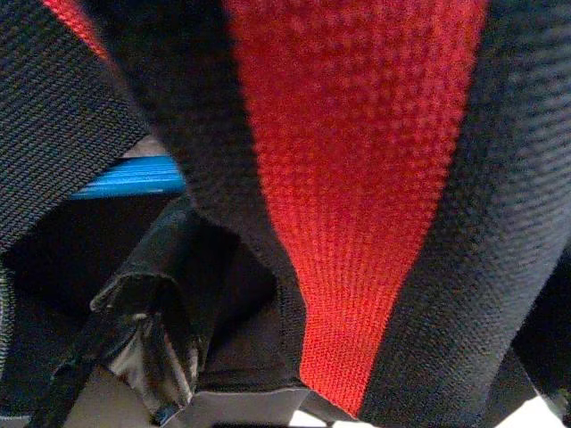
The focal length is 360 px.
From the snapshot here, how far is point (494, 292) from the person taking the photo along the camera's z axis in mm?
56

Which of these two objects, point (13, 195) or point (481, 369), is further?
point (13, 195)

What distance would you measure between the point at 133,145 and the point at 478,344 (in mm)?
79

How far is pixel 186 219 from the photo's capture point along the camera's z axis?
7.1 centimetres

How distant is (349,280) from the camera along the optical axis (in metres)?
0.062

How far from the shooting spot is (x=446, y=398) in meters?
0.066

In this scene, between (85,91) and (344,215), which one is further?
(85,91)

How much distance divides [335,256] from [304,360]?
32 millimetres

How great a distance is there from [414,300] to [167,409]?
0.154 ft

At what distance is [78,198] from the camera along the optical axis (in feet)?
0.291

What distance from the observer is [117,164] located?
85mm

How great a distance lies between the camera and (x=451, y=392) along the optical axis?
66 millimetres

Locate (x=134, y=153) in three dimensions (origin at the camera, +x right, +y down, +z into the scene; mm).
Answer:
(-36, -13, 85)

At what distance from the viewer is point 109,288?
0.199ft

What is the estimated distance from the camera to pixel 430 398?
0.067 metres

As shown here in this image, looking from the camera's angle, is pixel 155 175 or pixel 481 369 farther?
pixel 155 175

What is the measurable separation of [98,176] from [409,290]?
71mm

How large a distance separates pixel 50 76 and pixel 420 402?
3.93 inches

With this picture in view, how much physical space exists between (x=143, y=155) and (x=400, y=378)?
7.3 centimetres

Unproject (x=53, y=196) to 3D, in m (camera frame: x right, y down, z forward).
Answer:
(-0.052, -0.002, 0.082)

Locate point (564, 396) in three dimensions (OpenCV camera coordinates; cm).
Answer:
(5.7, 3.8, 7.3)
